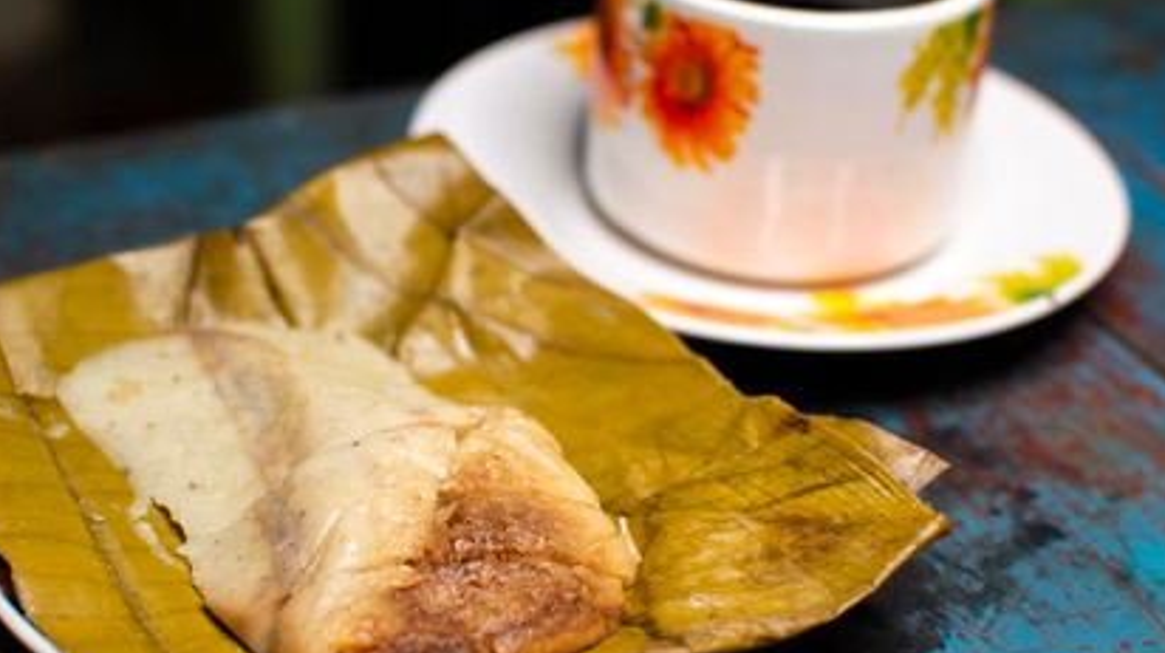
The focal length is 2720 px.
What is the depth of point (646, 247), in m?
0.544
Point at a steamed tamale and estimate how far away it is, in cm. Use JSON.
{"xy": [354, 513], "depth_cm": 43.7}
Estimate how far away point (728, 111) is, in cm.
52.0
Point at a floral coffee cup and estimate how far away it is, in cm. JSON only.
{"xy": [784, 80], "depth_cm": 51.3}
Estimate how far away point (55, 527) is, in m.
0.446
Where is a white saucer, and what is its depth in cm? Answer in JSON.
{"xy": [926, 303], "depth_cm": 52.5}
